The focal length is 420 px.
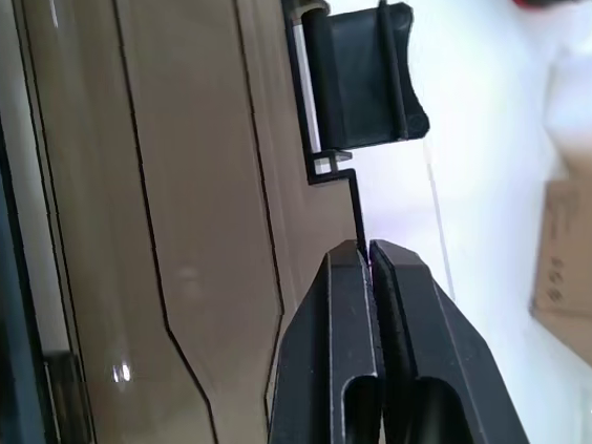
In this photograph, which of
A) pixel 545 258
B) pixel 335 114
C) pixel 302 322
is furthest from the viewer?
pixel 545 258

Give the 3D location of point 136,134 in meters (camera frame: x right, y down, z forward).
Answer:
(-0.047, -0.026, 0.122)

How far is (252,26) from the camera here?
114 mm

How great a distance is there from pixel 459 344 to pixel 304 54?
8.0 cm

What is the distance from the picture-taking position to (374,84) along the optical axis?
0.353 ft

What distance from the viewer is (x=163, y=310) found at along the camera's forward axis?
0.123m

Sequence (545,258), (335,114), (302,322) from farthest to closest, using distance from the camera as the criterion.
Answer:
(545,258), (335,114), (302,322)

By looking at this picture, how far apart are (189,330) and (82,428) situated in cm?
4.4

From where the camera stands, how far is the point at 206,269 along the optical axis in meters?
0.122

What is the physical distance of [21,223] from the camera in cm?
11.8

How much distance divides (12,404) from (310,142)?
109 mm

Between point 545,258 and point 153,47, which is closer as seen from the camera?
point 153,47

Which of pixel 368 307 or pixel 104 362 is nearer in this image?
pixel 368 307

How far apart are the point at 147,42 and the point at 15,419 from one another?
0.113 meters

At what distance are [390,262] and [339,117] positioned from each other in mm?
46

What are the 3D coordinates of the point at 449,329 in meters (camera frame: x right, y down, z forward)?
(0.024, 0.017, 0.064)

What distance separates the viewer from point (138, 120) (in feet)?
0.402

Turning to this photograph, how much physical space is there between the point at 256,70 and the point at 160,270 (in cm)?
6.4

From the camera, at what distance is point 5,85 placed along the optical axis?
11.9 cm

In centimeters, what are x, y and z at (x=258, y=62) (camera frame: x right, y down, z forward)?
(-1.0, -4.4, 11.5)

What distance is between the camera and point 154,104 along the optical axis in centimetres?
12.3

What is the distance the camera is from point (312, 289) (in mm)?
75

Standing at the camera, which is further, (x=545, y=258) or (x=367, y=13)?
(x=545, y=258)
